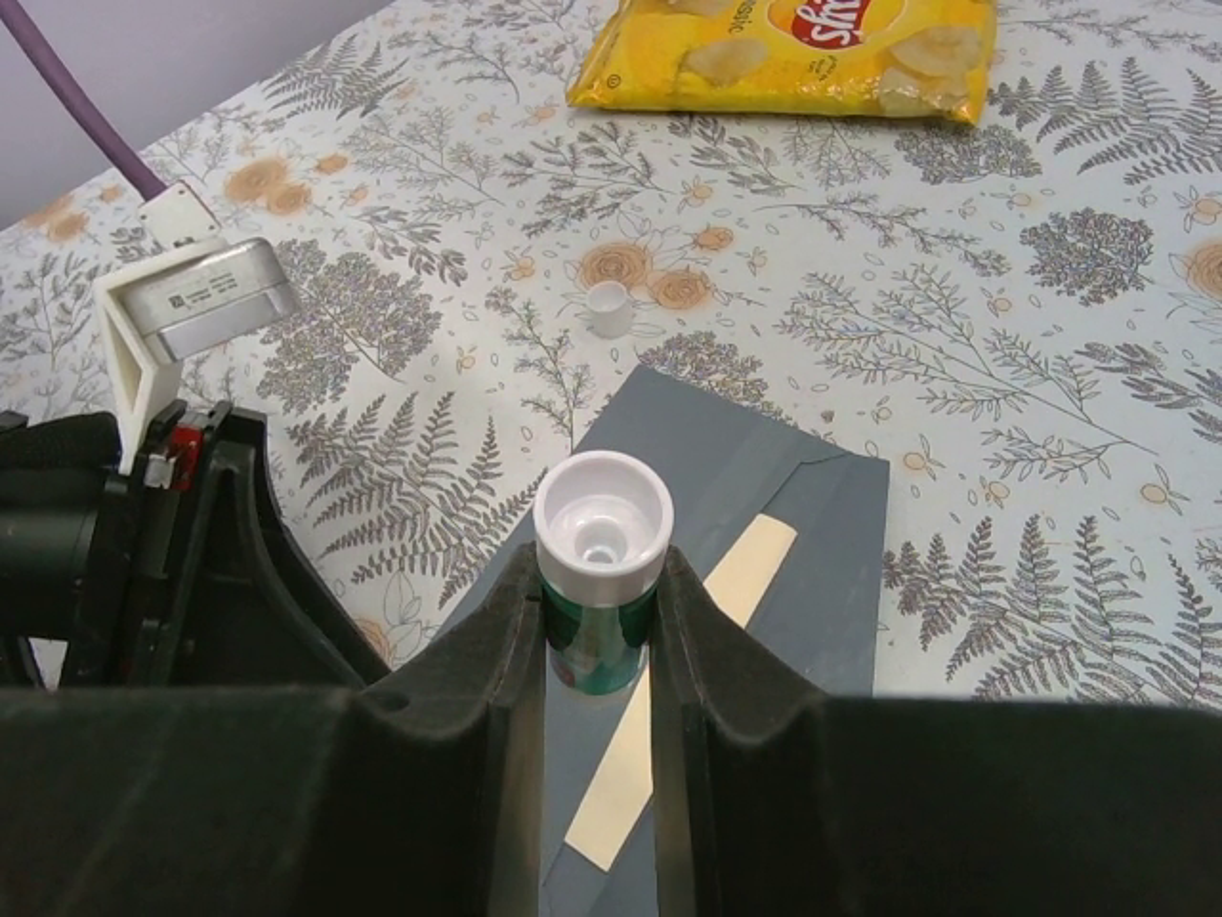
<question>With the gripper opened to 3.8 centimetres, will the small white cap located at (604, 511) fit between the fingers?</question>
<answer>Yes</answer>
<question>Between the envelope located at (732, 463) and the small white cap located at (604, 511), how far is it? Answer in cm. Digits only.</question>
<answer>22.7</answer>
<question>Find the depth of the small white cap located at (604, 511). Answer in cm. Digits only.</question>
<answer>10.8</answer>
